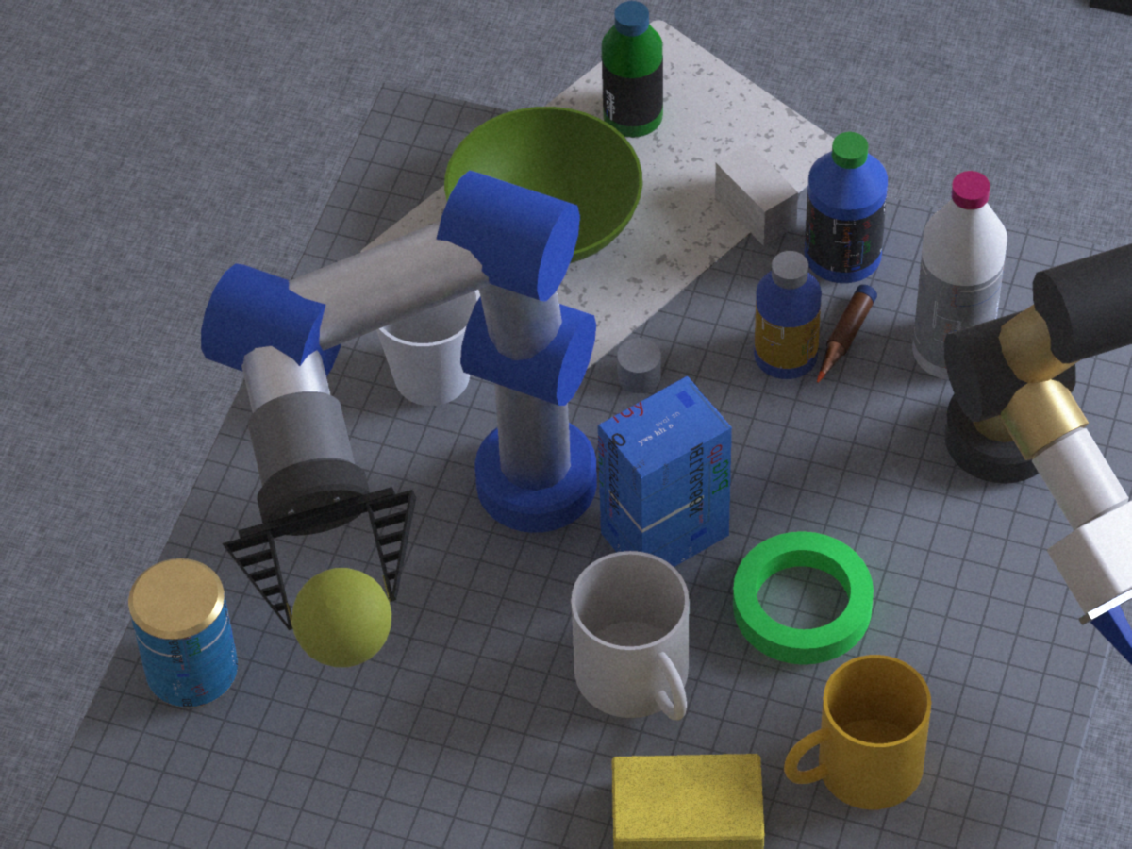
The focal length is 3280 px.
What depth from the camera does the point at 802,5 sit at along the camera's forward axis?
4.242 m

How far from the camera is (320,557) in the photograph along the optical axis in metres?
2.682

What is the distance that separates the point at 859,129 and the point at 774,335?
1.428m

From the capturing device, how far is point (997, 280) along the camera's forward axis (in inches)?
105.67

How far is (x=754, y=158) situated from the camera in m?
2.858

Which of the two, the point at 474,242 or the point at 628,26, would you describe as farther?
the point at 628,26

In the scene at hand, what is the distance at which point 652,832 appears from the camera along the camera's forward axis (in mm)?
2479

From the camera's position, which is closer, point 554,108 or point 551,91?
point 554,108

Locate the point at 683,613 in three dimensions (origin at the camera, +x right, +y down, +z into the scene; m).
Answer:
(0.090, 0.145, 2.522)

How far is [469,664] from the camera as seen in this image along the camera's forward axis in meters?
2.618

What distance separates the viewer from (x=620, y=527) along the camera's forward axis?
2.638 m

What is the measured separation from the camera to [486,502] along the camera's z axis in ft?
8.817

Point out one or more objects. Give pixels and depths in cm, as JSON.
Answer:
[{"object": "marker", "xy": [847, 327], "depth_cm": 278.4}, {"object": "cylinder", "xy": [639, 365], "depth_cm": 275.2}]

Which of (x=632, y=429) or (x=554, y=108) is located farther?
(x=554, y=108)

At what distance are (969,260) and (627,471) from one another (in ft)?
1.105

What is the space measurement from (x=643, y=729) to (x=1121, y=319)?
0.507 m

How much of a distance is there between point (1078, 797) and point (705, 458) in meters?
1.136

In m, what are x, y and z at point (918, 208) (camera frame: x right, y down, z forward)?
(0.310, -0.190, 2.883)
